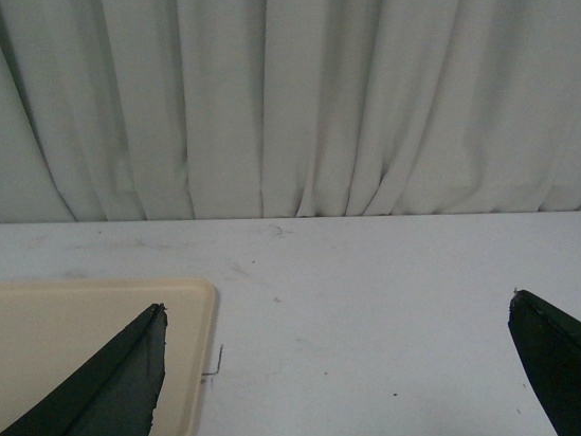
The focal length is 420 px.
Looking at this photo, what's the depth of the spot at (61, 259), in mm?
Somewhere near 543 mm.
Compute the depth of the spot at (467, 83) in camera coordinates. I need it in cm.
Its depth is about 50.6 cm.
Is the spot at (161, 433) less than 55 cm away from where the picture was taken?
Yep.
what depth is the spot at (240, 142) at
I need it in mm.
Looks like 532 mm.
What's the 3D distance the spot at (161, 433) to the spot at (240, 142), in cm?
~33.4 cm
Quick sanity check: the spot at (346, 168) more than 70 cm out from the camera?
Nope.
